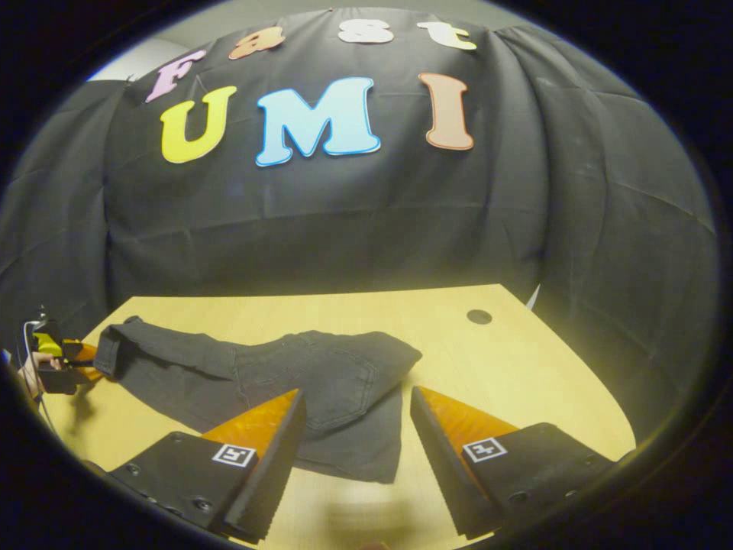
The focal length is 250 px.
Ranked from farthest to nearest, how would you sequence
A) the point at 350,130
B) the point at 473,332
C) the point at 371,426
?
the point at 350,130 > the point at 473,332 > the point at 371,426

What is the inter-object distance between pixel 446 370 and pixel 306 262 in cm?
47.8

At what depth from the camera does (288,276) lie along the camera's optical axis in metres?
0.667

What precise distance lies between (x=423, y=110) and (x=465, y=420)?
732 millimetres

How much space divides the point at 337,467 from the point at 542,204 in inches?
33.74

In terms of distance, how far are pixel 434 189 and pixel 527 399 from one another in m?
0.588

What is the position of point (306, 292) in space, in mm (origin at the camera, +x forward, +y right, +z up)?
(683, -172, -56)

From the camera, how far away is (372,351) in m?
0.273

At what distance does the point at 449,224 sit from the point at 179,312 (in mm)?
779

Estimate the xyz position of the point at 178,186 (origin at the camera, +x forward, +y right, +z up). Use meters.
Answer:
(0.575, -0.614, 0.342)

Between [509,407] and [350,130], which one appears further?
[350,130]

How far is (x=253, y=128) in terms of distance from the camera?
529 mm

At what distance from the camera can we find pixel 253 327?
17.11 inches

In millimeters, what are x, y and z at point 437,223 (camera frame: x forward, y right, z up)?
(649, 198, 164)

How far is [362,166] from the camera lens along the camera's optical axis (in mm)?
562

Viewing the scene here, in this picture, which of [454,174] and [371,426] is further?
[454,174]

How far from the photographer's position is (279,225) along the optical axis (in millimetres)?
616

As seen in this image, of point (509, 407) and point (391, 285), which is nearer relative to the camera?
point (509, 407)

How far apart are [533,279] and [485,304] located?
0.360 m

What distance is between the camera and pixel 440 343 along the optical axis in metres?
0.384

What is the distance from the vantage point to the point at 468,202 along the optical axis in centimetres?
63.6

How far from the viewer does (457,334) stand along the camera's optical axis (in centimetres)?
40.5

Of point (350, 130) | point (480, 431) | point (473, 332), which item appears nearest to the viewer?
point (480, 431)
